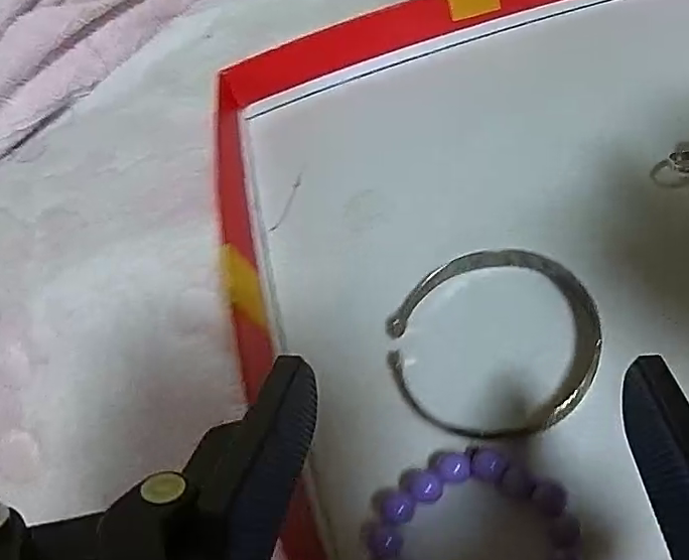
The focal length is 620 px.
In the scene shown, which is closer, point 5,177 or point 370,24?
point 370,24

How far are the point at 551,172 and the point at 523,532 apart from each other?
0.421 ft

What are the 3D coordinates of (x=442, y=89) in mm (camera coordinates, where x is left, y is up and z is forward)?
(-42, 83, 257)

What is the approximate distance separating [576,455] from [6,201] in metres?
0.33

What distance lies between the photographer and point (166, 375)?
0.716ft

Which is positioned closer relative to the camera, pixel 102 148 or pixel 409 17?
pixel 409 17

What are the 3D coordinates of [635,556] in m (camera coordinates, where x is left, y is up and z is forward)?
(-0.070, -0.073, 0.134)

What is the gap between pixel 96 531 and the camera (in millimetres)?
79

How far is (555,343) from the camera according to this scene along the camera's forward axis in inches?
6.86

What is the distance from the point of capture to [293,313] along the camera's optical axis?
211 mm

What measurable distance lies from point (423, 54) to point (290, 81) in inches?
2.51

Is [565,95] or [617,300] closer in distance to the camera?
[617,300]

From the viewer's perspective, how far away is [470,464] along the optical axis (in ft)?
0.52

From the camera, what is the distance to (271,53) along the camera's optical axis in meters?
0.27

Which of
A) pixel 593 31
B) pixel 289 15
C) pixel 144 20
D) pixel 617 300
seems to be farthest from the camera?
pixel 144 20

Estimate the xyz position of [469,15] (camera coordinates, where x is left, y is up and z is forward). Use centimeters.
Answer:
(-5.7, 12.6, 27.1)

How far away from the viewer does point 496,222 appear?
208 mm

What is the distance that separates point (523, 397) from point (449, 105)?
0.442 ft

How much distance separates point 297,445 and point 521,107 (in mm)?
185

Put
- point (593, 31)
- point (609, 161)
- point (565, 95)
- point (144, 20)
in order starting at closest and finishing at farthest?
1. point (609, 161)
2. point (565, 95)
3. point (593, 31)
4. point (144, 20)

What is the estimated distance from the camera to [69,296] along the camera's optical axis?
0.26m

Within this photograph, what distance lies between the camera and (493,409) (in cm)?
16.9

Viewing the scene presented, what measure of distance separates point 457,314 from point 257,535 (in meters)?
0.12
